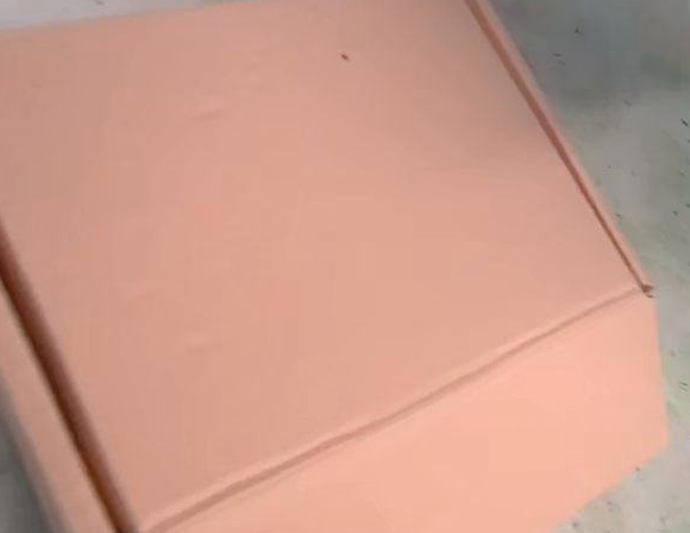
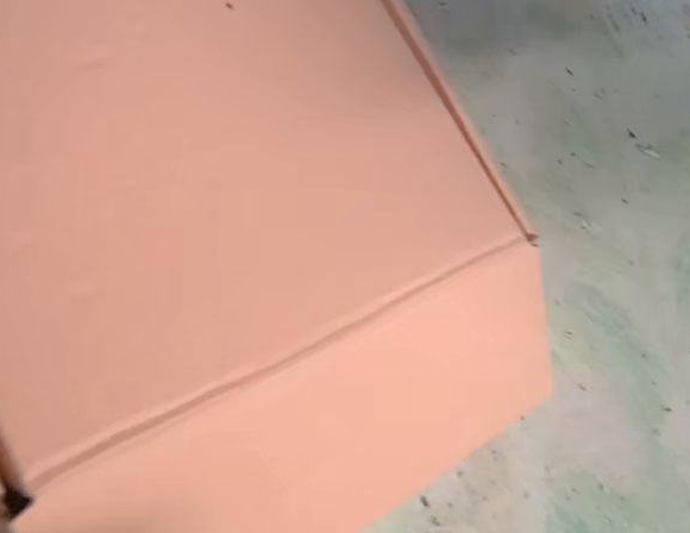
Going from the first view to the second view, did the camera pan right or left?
right
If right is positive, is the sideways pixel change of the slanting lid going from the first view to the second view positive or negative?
negative
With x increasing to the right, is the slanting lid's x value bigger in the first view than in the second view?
yes
